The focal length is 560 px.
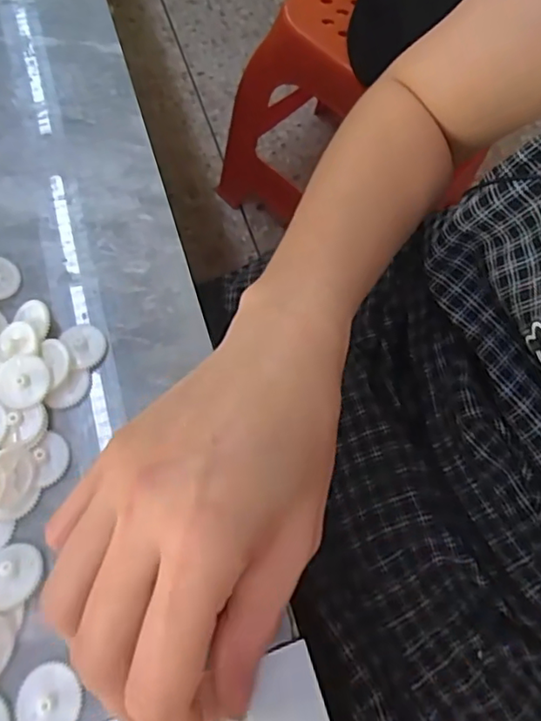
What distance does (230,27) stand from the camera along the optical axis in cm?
131.4

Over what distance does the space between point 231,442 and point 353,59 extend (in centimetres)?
65.4

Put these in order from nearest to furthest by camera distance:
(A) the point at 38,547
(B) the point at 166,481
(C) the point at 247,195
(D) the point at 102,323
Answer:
(B) the point at 166,481, (A) the point at 38,547, (D) the point at 102,323, (C) the point at 247,195

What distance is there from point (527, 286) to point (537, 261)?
0.041 feet

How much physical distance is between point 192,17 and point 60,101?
1278mm

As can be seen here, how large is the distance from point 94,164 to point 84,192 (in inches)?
0.74

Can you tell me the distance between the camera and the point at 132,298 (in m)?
0.269

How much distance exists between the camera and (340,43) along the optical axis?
0.680m

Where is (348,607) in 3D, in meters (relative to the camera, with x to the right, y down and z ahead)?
(0.040, 0.123, 0.350)

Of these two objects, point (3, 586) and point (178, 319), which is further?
point (178, 319)

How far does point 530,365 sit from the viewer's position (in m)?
0.305

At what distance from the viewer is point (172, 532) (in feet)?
0.589

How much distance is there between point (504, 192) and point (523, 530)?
0.183m

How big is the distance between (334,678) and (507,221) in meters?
0.236

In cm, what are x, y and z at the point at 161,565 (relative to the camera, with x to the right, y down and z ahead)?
(-3.2, 5.4, 18.0)

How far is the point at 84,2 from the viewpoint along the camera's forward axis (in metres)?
0.317

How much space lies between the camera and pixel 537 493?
12.84 inches

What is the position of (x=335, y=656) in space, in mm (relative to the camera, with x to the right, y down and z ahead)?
(31, 137, 328)

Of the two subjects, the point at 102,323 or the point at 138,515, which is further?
the point at 102,323

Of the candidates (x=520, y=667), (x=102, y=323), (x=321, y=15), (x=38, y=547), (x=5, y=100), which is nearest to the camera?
(x=38, y=547)

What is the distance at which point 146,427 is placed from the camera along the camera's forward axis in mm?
207

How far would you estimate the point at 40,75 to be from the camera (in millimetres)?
296

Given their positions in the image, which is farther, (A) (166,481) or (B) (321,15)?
(B) (321,15)
